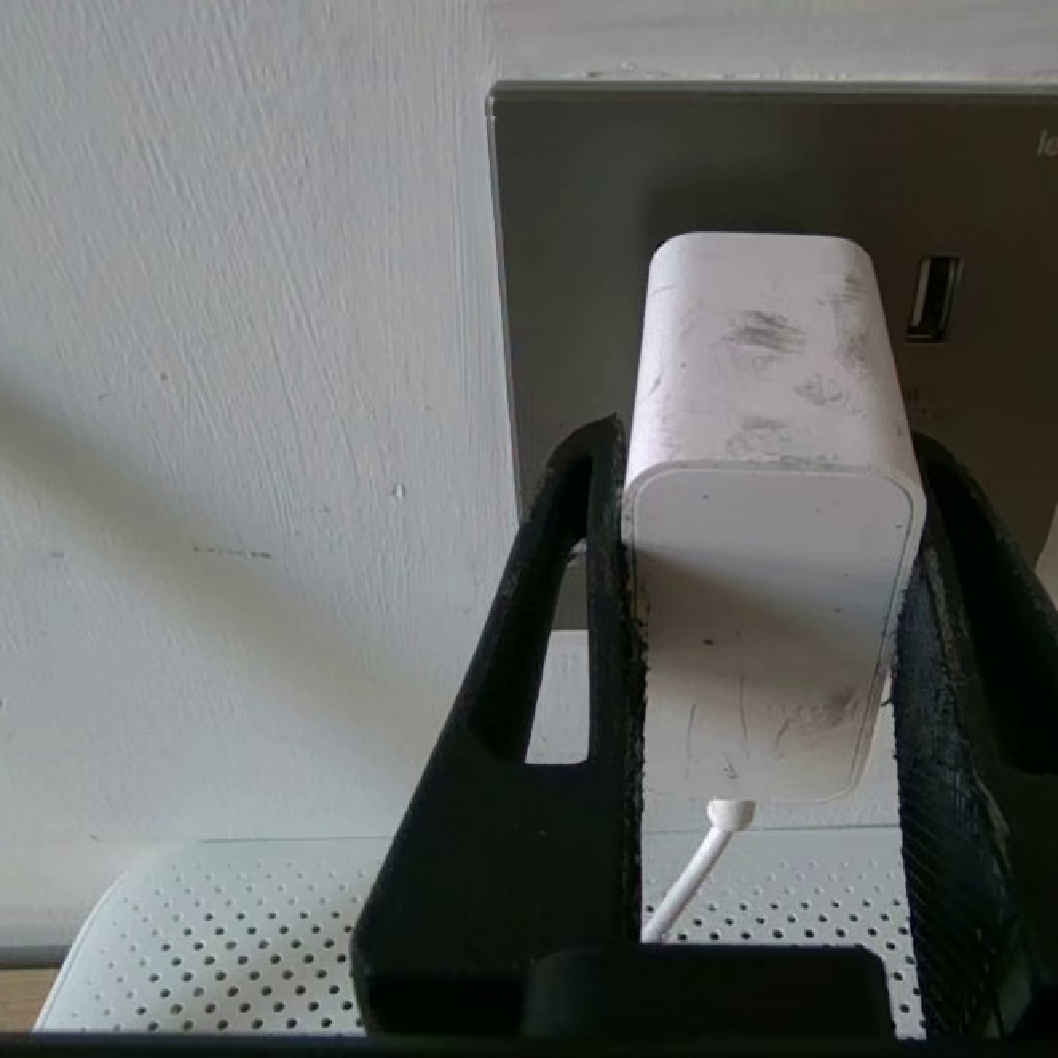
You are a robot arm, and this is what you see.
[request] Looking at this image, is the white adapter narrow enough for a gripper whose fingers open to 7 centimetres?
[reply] Yes.
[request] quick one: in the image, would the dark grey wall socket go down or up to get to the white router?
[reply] Down.
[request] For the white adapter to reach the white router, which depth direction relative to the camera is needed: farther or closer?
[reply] Farther.
